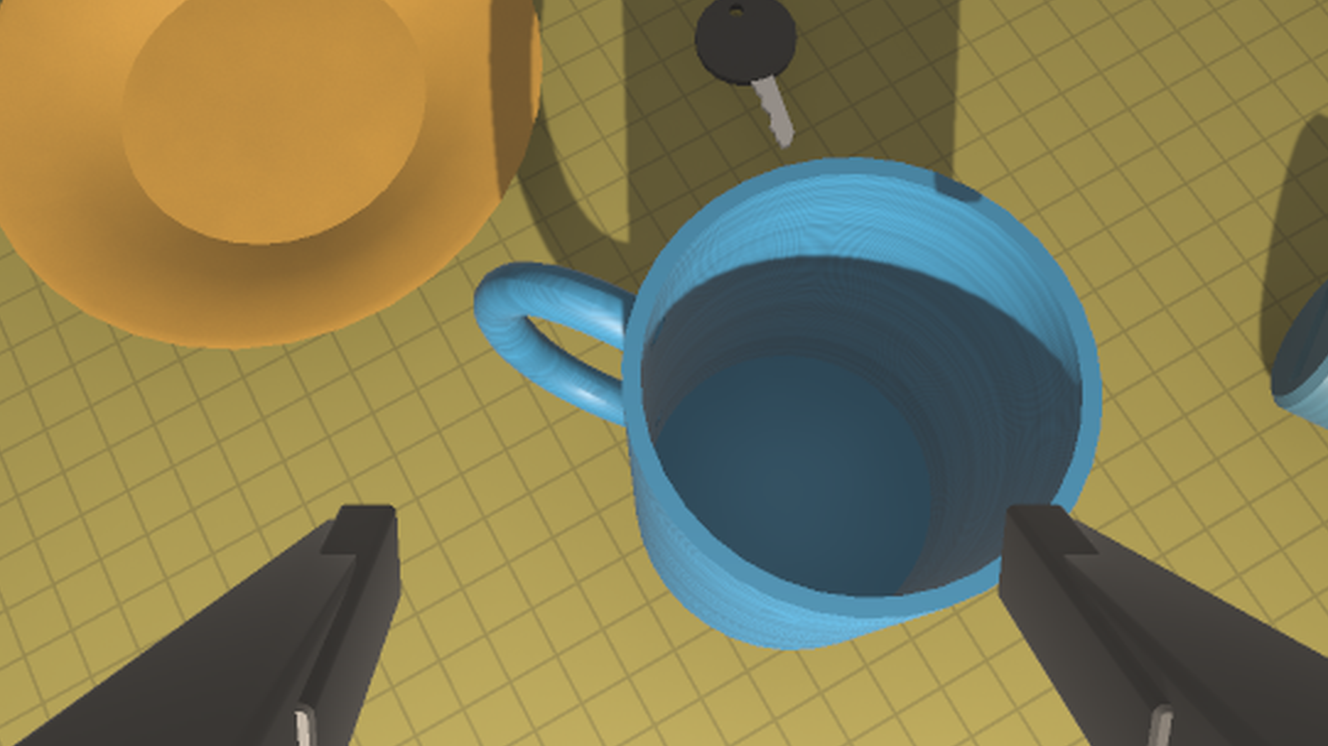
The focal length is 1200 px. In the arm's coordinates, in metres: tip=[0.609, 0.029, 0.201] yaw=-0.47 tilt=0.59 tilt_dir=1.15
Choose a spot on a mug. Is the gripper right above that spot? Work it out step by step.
Mug: at (826, 393)
Going straight down, the gripper lands at: (679, 626)
Gap right in the picture ≈ 0.037 m
Gap up in the picture ≈ 0.056 m
Picture right, in the arm's axes = (cos(yaw), sin(yaw)) = (cos(-0.47), sin(-0.47)) = (0.892, -0.453)
Picture up, in the arm's axes = (-sin(yaw), cos(yaw)) = (0.453, 0.892)
Move = gap right · picture right + gap up · picture up = 0.037 · (0.892, -0.453) + 0.056 · (0.453, 0.892) = (0.058, 0.033) m
Goal = tip + move = (0.609, 0.029) + (0.058, 0.033) = (0.667, 0.062) m
Distance to move = √(0.058² + 0.033²) = 0.067 m
Lined up (within 0.02 m)? 0.067 ≥ 0.02, so no
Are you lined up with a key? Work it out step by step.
Key: at (749, 50)
Going straight down, the gripper lands at: (679, 626)
Gap right in the picture ≈ 0.021 m
Gap up in the picture ≈ 0.152 m
Picture right, in the arm's axes = (cos(yaw), sin(yaw)) = (cos(-0.47), sin(-0.47)) = (0.892, -0.453)
Picture up, in the arm's axes = (-sin(yaw), cos(yaw)) = (0.453, 0.892)
Move = gap right · picture right + gap up · picture up = 0.021 · (0.892, -0.453) + 0.152 · (0.453, 0.892) = (0.088, 0.126) m
Goal = tip + move = (0.609, 0.029) + (0.088, 0.126) = (0.697, 0.155) m
Distance to move = √(0.088² + 0.126²) = 0.154 m
Lined up (within 0.02 m)? 0.154 ≥ 0.02, so no
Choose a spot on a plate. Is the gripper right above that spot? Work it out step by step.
Plate: at (256, 92)
Going straight down, the gripper lands at: (679, 626)
Gap right in the picture ≈ -0.112 m
Gap up in the picture ≈ 0.142 m
Picture right, in the arm's axes = (cos(yaw), sin(yaw)) = (cos(-0.47), sin(-0.47)) = (0.892, -0.453)
Picture up, in the arm's axes = (-sin(yaw), cos(yaw)) = (0.453, 0.892)
Move = gap right · picture right + gap up · picture up = -0.112 · (0.892, -0.453) + 0.142 · (0.453, 0.892) = (-0.036, 0.177) m
Goal = tip + move = (0.609, 0.029) + (-0.036, 0.177) = (0.573, 0.206) m
Distance to move = √((-0.036)² + 0.177²) = 0.181 m
Lined up (within 0.02 m)? 0.181 ≥ 0.02, so no
